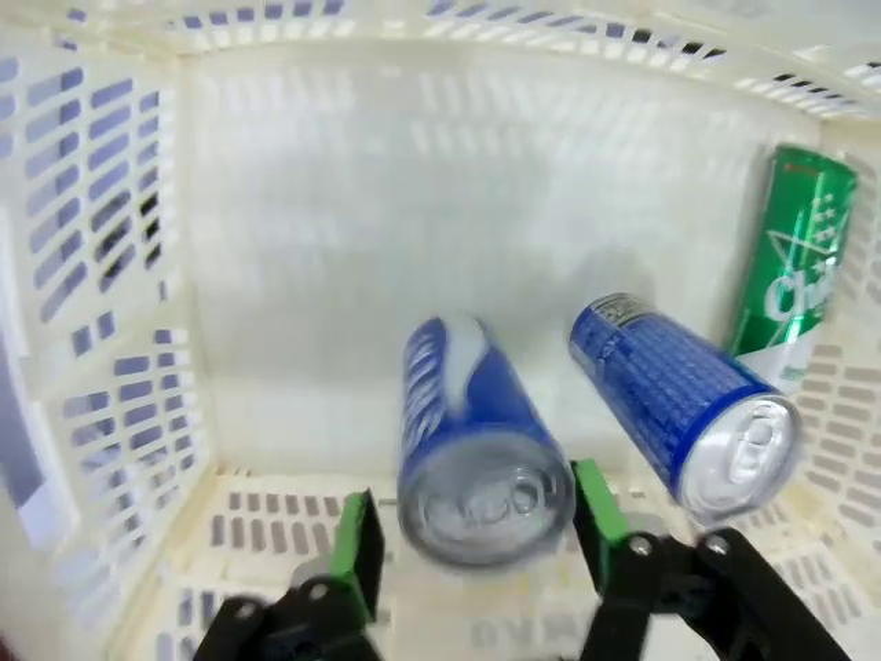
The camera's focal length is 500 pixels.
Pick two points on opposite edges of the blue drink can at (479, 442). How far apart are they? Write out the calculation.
Physical size ~ 4.8 cm
Opposite edges: (402, 442), (555, 442)
Size in pixels = 555 - 402 = 153 px
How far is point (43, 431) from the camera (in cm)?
12.3
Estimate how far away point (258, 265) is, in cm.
24.5
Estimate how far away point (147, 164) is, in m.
0.191
